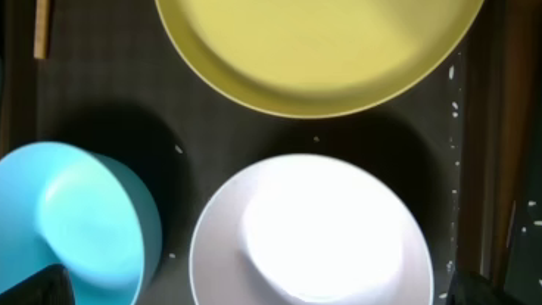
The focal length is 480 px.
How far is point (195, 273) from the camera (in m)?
0.26
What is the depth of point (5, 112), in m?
0.33
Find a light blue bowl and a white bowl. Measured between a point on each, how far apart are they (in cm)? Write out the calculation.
Light blue bowl: pixel (62, 196), depth ≈ 31.8 cm
White bowl: pixel (311, 274), depth ≈ 27.3 cm
Difference across the image ≈ 16.5 cm
Depth difference = 31.8 - 27.3 = 4.5 cm
Total distance = sqrt(difference across the image^2 + depth difference^2) = sqrt(16.5^2 + 4.5^2) = 17.1 cm
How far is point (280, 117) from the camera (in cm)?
28.0
